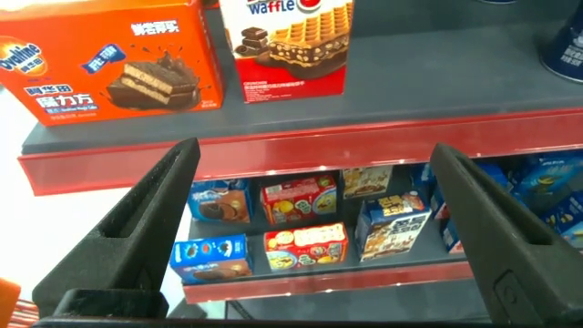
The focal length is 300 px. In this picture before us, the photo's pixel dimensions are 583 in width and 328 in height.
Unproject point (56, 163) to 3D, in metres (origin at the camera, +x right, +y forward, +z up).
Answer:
(-0.200, 0.252, 0.004)

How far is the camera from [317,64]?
24.5 centimetres

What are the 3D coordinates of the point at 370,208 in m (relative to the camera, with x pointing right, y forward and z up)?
(0.126, 0.475, -0.064)

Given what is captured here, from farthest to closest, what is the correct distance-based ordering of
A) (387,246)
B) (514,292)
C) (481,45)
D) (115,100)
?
(387,246), (481,45), (115,100), (514,292)

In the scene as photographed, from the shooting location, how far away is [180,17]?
0.200m

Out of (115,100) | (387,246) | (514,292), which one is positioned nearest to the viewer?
(514,292)

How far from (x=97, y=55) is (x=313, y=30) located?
15.9 centimetres

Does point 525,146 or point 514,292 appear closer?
point 514,292

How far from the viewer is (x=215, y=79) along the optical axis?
24.7 cm

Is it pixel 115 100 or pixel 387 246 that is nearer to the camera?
pixel 115 100

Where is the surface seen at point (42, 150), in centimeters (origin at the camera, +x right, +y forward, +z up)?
(-21.1, 25.1, 1.4)

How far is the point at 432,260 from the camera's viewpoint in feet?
1.811

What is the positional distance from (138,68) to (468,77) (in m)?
0.297

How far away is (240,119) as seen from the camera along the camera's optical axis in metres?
0.258

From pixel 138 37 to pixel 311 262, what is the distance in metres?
0.456

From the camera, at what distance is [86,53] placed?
21.4 cm

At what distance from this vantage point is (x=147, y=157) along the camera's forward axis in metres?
0.254

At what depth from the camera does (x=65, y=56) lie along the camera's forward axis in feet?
0.703

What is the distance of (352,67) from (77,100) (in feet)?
0.821

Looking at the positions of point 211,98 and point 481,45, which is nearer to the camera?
point 211,98

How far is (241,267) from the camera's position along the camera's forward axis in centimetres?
52.0

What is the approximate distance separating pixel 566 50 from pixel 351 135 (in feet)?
0.728

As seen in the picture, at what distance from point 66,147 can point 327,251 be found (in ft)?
1.343
